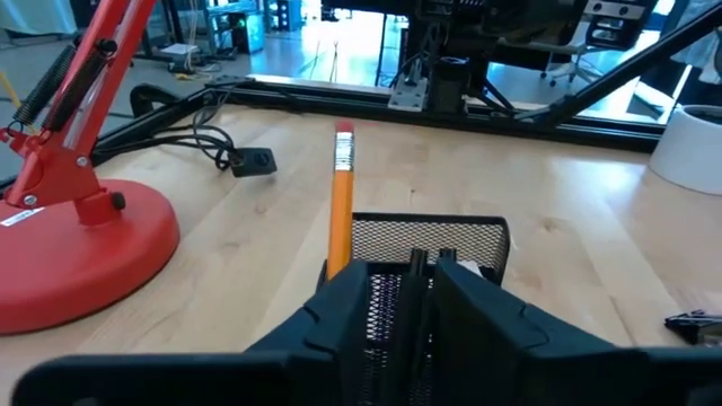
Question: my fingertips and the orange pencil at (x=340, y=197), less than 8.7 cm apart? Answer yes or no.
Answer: yes

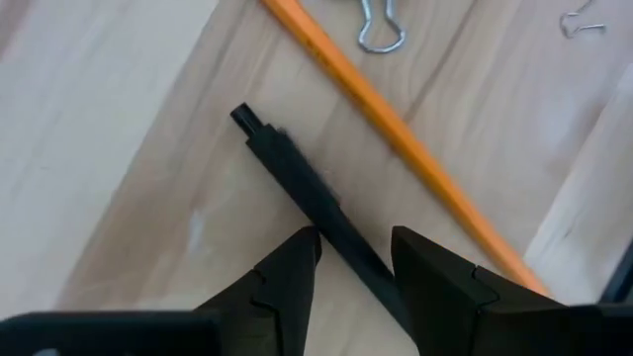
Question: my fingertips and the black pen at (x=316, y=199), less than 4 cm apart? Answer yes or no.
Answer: yes

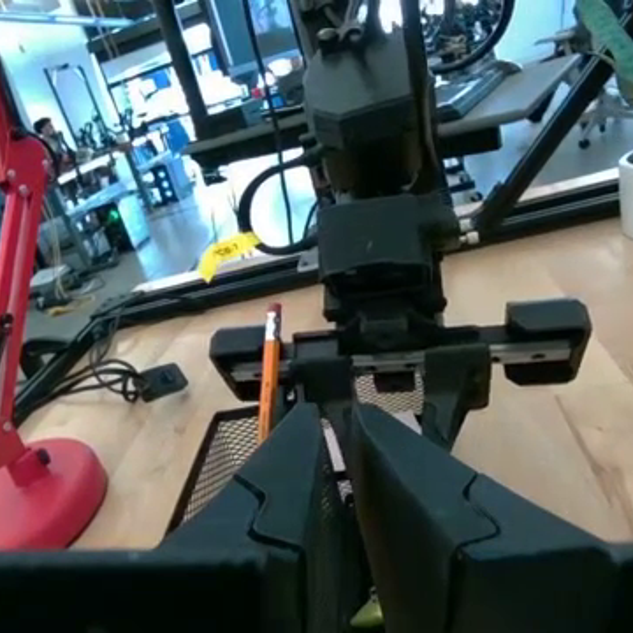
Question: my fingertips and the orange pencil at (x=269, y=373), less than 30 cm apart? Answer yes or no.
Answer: yes

